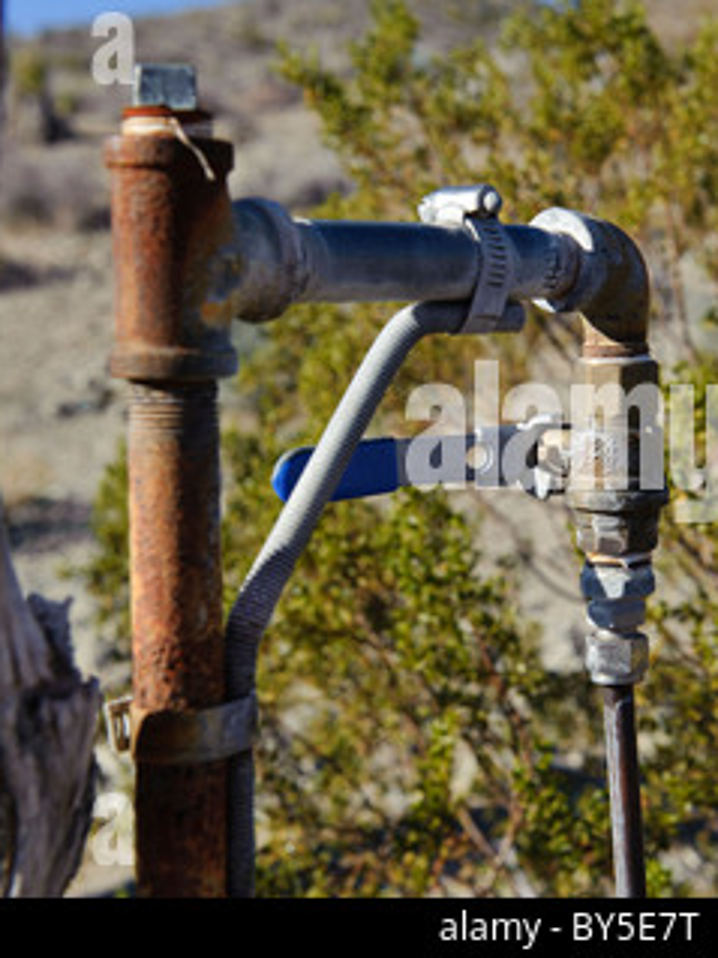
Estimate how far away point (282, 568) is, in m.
1.291
